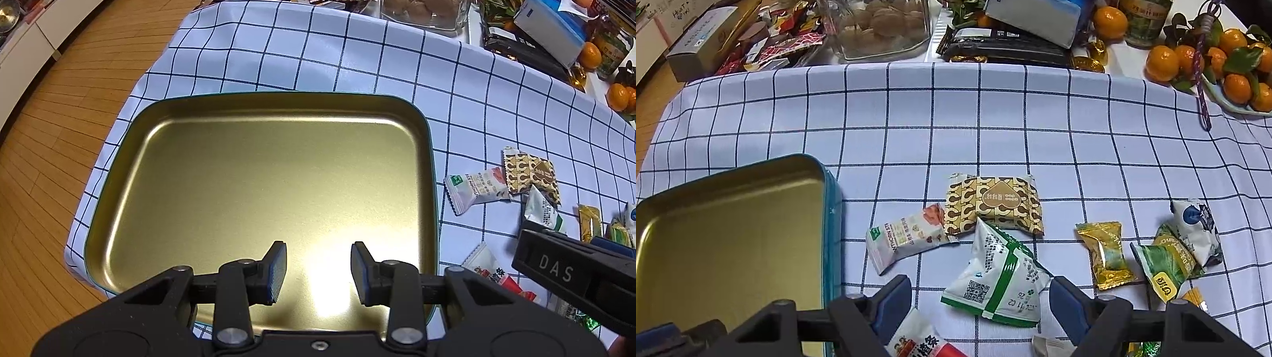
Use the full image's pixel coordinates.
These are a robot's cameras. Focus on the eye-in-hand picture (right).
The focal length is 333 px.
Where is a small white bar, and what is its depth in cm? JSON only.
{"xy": [908, 238], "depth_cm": 21.7}
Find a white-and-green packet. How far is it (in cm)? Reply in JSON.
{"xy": [997, 282], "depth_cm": 18.4}
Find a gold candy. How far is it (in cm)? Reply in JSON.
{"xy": [1103, 256], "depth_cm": 20.6}
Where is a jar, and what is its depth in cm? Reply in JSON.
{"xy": [1148, 8], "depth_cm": 30.1}
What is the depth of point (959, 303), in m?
0.18
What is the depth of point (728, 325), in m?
0.19
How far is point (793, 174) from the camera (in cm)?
24.9
